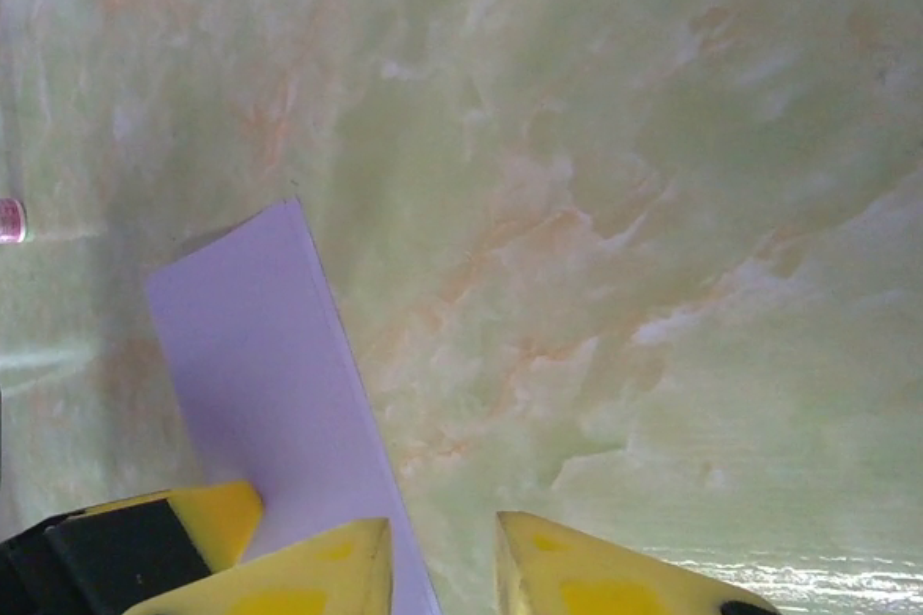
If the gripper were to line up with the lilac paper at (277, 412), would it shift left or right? Left
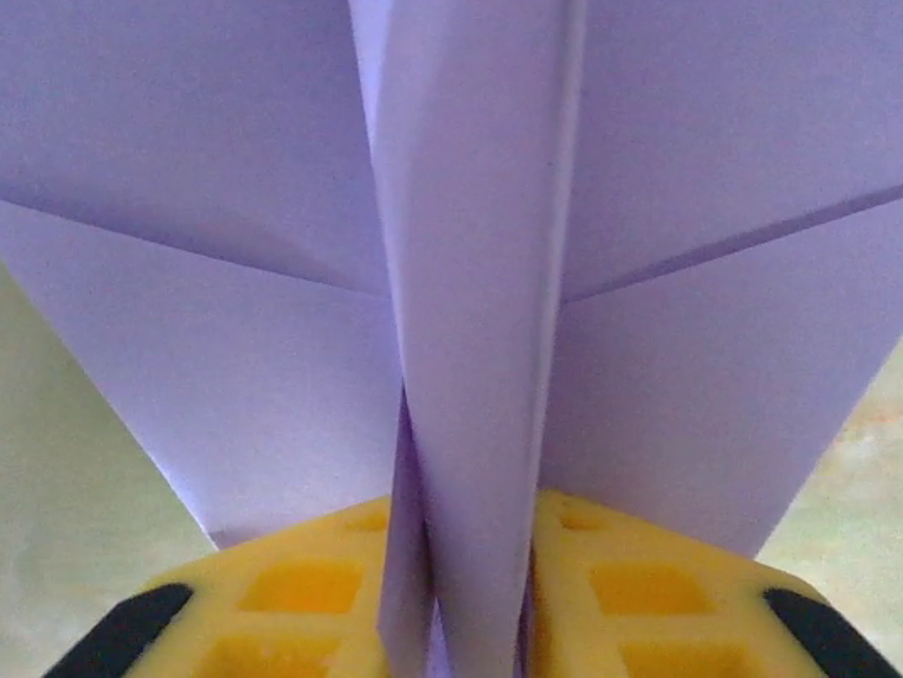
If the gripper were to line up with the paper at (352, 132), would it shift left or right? Left
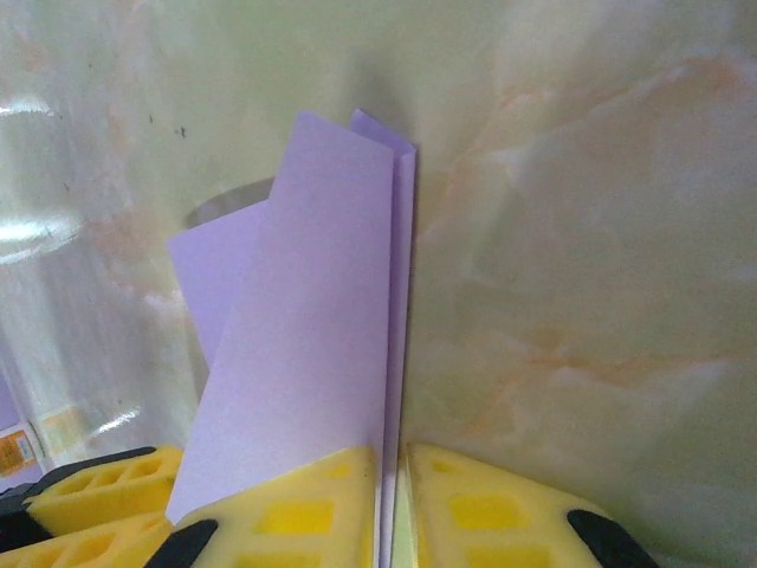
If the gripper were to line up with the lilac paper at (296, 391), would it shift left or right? Left
